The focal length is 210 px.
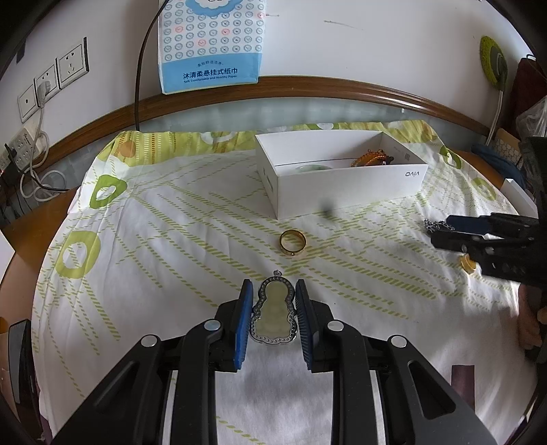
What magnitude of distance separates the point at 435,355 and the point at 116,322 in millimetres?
232

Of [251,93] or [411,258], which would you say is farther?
[251,93]

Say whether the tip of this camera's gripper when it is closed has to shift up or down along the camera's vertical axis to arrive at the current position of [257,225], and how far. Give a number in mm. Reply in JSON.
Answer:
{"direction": "up", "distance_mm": 41}

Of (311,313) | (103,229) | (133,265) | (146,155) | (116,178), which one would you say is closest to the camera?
(311,313)

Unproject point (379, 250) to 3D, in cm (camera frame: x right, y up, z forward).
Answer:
(8.9, -1.5, 16.1)

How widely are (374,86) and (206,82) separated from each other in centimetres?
32.2

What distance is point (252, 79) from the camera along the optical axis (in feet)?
0.79

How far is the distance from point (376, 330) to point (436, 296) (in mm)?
65

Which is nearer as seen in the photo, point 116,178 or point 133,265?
point 133,265

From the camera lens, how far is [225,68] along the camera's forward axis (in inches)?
8.67

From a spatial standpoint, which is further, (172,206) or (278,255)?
(172,206)

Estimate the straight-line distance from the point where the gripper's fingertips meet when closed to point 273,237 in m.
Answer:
0.05

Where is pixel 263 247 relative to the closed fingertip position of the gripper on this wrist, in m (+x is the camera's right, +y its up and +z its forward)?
(-0.008, 0.023, 0.036)

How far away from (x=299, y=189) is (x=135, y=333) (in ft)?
0.56

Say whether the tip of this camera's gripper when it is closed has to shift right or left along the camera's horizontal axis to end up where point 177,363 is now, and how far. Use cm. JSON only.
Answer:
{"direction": "left", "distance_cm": 3.7}

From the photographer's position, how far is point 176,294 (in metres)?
0.14

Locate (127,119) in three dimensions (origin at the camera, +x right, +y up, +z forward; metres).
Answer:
(-0.254, 0.194, 0.258)

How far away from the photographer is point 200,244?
0.17 m

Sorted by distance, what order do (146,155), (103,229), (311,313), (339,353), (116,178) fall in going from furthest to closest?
(146,155), (116,178), (103,229), (311,313), (339,353)

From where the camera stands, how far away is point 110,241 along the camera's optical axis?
16.7cm

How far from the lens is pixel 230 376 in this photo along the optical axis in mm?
100

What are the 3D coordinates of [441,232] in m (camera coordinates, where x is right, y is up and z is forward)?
(0.155, 0.000, 0.150)

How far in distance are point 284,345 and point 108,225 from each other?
0.21 metres

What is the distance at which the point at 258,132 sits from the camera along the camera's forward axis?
0.33 m

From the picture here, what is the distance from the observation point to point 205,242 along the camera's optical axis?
17.0cm

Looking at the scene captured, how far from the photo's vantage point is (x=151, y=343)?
0.207 feet

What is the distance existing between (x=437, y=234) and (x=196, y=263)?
214mm
